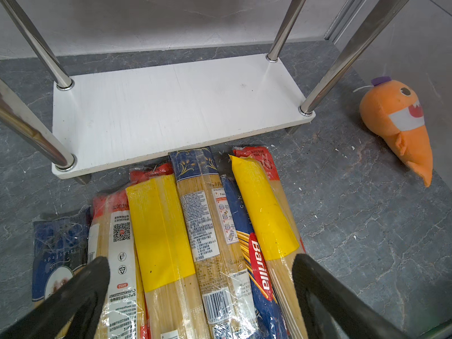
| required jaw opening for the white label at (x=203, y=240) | 3.7 centimetres |
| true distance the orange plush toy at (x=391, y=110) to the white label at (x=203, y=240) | 48.9 centimetres |
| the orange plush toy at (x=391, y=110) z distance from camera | 41.7 centimetres |
